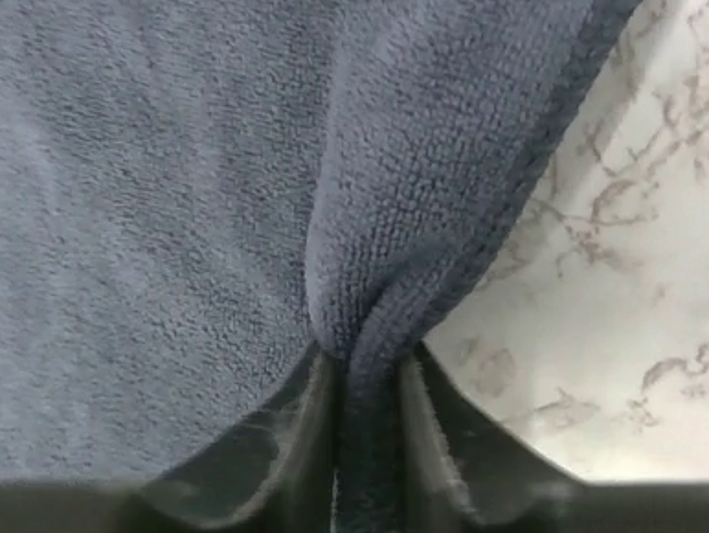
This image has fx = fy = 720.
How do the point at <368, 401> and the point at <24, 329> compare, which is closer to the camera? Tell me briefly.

The point at <368, 401>, by the look of it.

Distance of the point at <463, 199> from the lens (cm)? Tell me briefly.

Depth: 11.8 centimetres.

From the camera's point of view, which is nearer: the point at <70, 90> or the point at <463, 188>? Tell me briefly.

The point at <463, 188>, by the look of it.

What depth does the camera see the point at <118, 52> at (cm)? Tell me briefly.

15.1 centimetres.

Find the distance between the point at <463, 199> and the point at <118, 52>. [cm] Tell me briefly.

Somewhere around 8.2 centimetres.

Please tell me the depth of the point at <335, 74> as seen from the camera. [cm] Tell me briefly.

About 12.9 centimetres.

